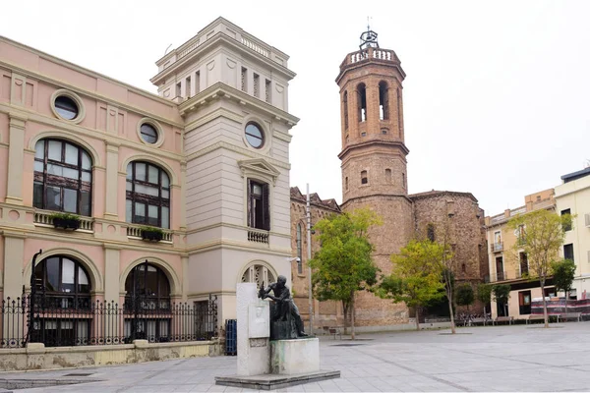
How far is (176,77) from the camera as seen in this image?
30.5 meters

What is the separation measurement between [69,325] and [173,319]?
4.66 m

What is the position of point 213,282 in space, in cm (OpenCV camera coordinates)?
(-351, 372, 2597)

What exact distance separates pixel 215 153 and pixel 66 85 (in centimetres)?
681

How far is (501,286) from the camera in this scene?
54.0 meters

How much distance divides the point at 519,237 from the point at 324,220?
12626mm

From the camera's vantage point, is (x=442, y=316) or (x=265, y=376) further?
(x=442, y=316)

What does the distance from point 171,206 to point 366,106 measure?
32191 mm

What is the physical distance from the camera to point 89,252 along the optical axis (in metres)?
23.9

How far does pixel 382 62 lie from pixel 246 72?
99.0 ft

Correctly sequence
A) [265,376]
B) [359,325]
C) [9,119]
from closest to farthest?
1. [265,376]
2. [9,119]
3. [359,325]

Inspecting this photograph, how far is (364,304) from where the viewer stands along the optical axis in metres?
51.3

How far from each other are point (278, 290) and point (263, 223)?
14.8 metres

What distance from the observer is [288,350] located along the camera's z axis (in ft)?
43.6

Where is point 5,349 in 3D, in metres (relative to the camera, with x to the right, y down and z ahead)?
(-8.56, 4.52, 17.75)

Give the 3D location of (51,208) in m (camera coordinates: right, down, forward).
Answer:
(-9.54, 0.48, 23.53)

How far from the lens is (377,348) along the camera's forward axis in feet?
83.3

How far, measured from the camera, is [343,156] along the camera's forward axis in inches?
2260

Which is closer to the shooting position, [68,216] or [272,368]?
[272,368]

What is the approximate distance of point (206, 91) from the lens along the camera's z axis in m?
27.3

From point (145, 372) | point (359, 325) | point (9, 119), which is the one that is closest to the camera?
point (145, 372)

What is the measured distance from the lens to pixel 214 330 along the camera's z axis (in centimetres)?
2516

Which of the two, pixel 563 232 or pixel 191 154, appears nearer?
pixel 191 154
